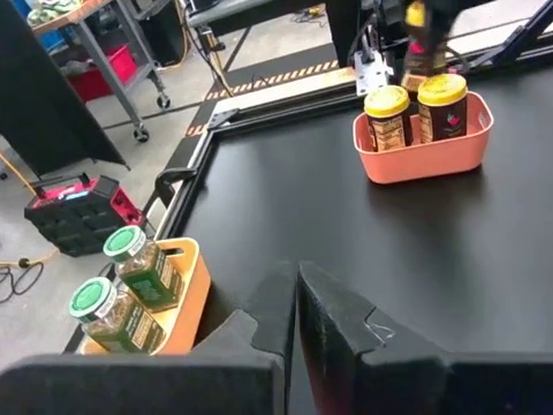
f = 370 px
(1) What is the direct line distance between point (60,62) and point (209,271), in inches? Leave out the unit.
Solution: 128
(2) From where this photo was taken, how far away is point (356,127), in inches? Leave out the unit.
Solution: 20
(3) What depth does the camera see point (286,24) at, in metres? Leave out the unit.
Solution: 4.08
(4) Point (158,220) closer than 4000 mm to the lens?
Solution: Yes
